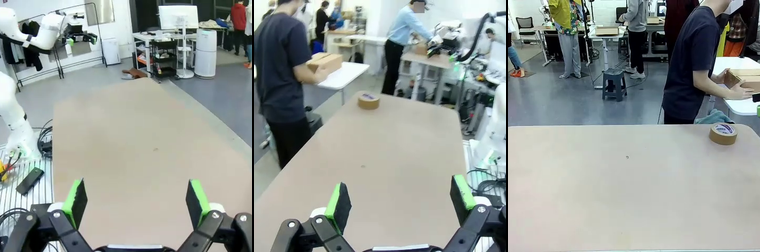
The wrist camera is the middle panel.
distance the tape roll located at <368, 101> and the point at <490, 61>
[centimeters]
The distance is about 190.5 centimeters.
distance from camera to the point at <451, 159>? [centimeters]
Somewhere near 67.4 centimeters.
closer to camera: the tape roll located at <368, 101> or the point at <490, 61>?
the tape roll located at <368, 101>
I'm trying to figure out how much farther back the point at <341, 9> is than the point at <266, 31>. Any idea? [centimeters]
Just about 348.6 centimeters.
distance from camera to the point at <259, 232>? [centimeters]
36.4 centimeters or so.
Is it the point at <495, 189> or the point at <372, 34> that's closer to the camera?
That would be the point at <495, 189>.
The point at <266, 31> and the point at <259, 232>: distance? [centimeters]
The distance is about 80.0 centimeters.
